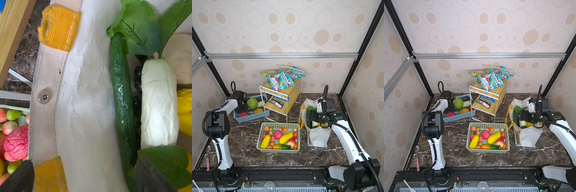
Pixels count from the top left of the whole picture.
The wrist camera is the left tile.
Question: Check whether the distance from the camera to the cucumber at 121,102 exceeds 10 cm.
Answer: Yes.

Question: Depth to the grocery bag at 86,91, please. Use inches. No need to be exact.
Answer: 7 in.

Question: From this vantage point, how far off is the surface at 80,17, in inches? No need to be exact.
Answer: 6 in.

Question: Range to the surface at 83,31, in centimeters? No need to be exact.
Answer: 15 cm.

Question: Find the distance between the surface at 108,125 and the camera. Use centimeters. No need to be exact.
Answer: 23 cm.

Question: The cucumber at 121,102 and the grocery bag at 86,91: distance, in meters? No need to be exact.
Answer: 0.06 m.

